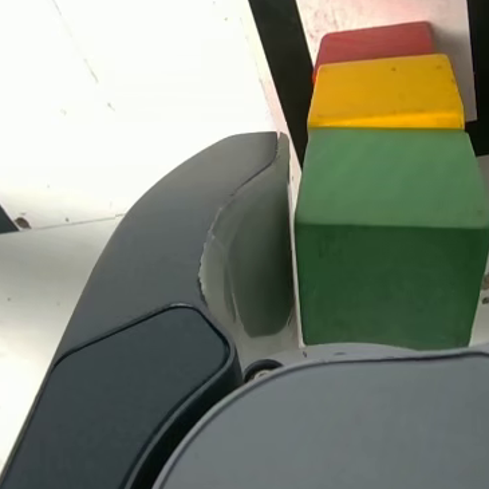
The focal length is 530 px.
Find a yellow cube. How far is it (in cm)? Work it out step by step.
Pixel: (401, 91)
Edge pixels: (314, 90), (457, 91)
Span in the image = sqrt((457 - 314)^2 + (91 - 90)^2) = 143 px
Real span ≈ 4.0 cm
Distance = focal length * real span / span in the image = 530 * 4.0 / 143 = 14.8 cm
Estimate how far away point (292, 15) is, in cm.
20.3
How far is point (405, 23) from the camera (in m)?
0.20
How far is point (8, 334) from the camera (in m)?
0.36
